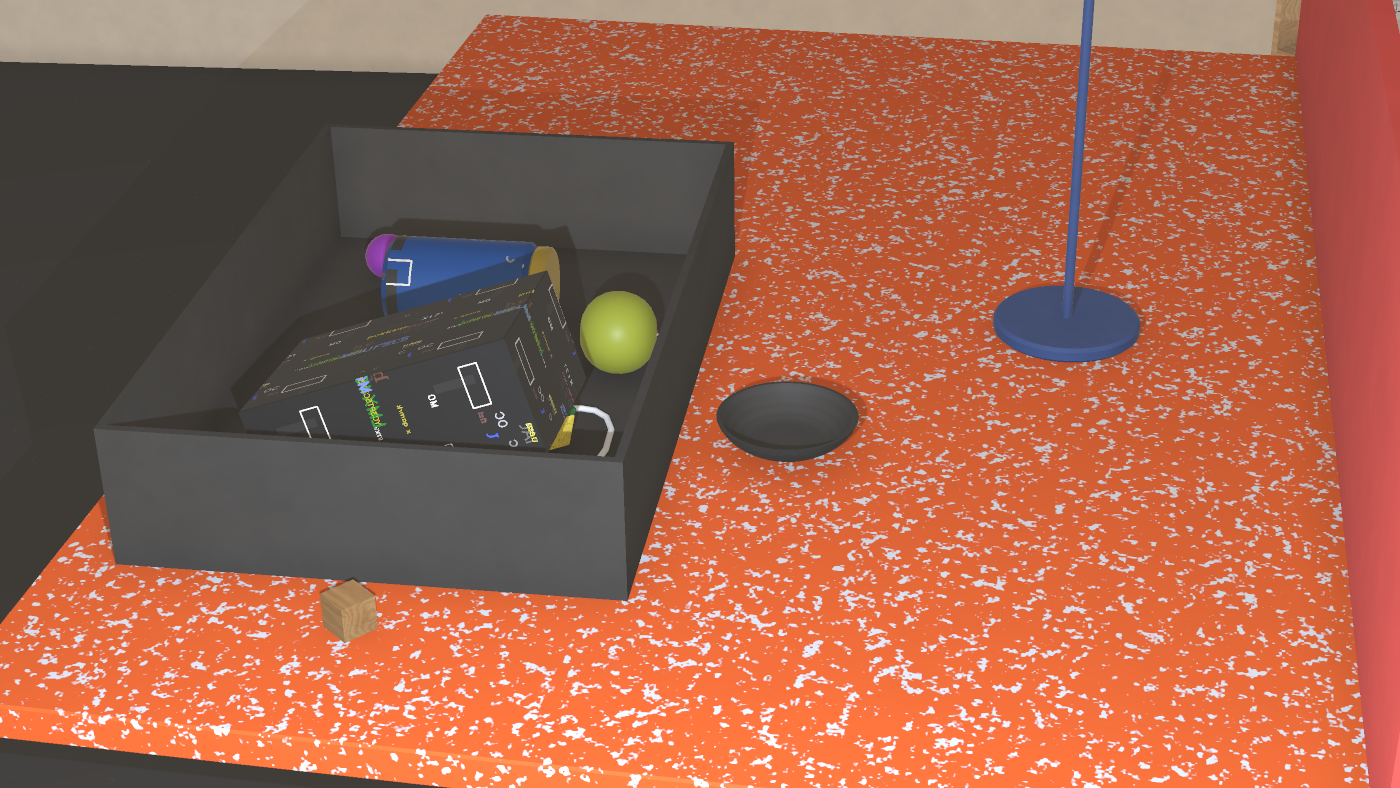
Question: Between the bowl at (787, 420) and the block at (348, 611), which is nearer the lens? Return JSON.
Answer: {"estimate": "block"}

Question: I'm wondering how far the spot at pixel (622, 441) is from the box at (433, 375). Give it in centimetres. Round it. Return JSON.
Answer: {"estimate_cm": 15}

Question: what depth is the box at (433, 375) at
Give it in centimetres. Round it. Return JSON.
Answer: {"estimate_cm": 170}

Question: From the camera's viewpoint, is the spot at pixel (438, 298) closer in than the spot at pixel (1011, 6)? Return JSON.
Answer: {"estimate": true}

